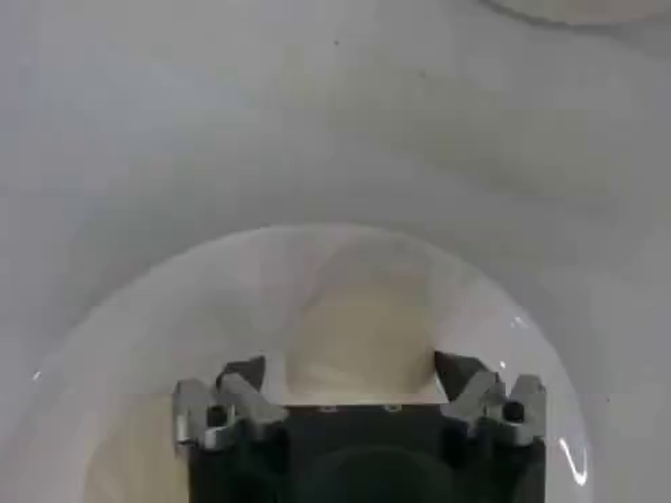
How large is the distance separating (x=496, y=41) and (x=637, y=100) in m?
0.10

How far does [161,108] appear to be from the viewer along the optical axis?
0.22 metres

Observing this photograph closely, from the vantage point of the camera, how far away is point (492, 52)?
9.91 inches

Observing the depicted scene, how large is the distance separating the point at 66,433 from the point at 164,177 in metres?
0.13

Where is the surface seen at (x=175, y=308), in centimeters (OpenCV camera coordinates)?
(-7.9, 2.8, 21.8)

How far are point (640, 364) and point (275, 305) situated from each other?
8.83 inches

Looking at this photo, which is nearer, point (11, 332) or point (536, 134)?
point (11, 332)

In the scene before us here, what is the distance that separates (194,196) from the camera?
0.22 metres

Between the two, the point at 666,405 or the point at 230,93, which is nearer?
the point at 230,93

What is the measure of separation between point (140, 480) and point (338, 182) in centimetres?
18.2

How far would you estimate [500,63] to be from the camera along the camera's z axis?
253 millimetres

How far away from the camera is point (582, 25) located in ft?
0.82

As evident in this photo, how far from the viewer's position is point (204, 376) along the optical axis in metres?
0.22

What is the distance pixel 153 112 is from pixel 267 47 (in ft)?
0.22

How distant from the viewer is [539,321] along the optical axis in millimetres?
257

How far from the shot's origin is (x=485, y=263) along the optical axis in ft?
0.82

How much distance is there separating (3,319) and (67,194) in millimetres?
67

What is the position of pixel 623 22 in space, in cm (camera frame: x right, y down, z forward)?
(16.4, -13.0, 25.5)

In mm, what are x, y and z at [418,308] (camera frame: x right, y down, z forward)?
(44, 30, 238)

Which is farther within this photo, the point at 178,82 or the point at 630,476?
the point at 630,476

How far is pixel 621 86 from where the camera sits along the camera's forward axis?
266mm
